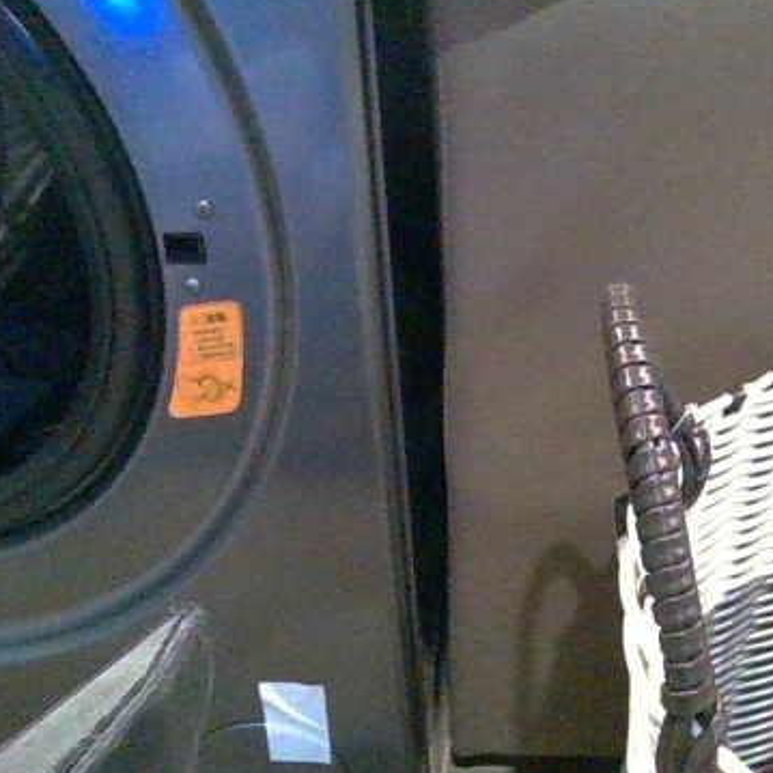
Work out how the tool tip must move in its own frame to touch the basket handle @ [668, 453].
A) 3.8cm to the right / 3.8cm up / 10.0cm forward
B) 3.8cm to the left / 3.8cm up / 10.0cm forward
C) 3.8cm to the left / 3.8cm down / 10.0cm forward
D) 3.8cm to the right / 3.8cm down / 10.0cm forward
D) 3.8cm to the right / 3.8cm down / 10.0cm forward
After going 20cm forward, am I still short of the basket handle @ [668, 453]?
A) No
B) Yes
A) No
